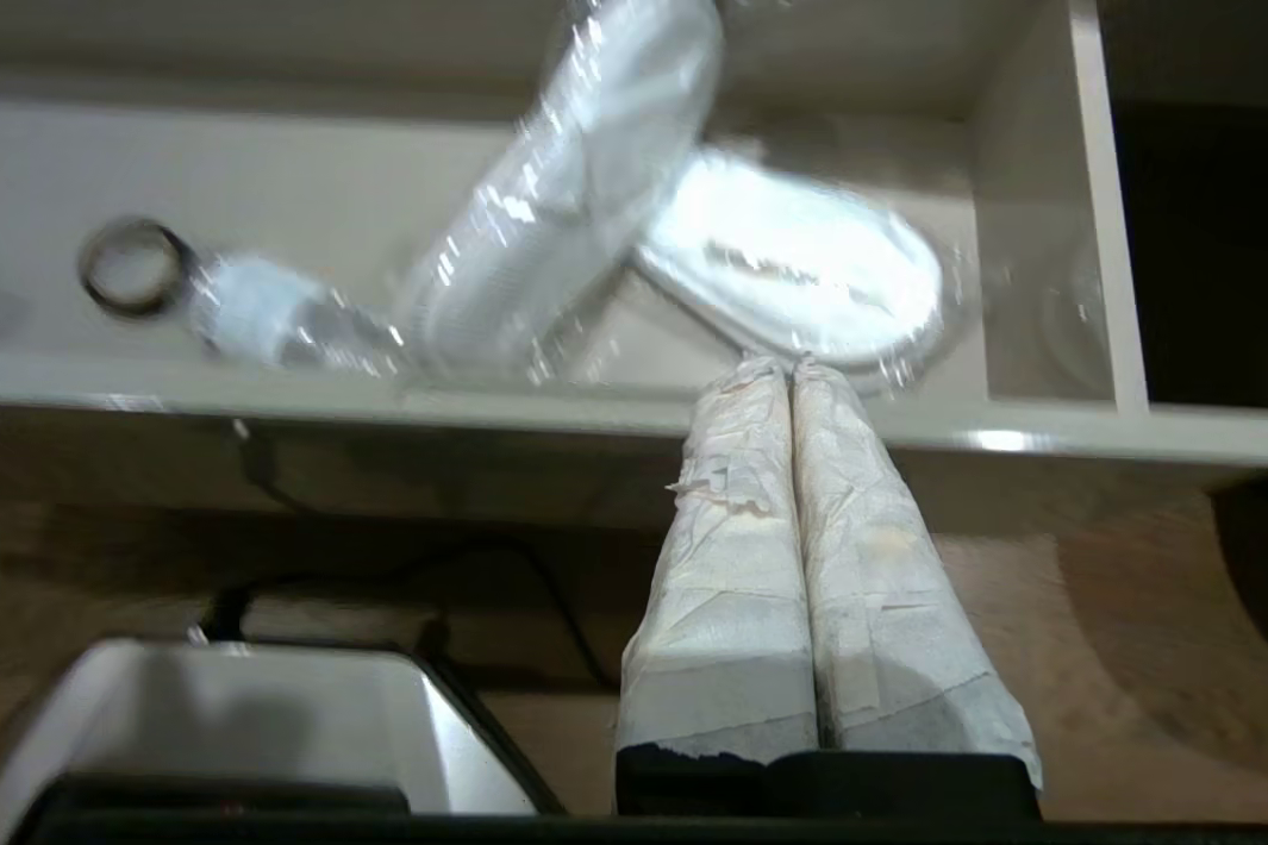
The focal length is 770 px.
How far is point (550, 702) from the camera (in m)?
0.813
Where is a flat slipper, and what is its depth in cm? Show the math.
Pixel: (799, 269)
Opposite edges: (655, 218), (943, 324)
Apparent size = sqrt((943 - 655)^2 + (324 - 218)^2) = 307 px
Real size ≈ 19.4 cm
Depth = focal length * real size / apparent size = 770 * 19.4 / 307 = 48.7 cm
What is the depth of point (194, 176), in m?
0.521
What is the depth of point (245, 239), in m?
0.510
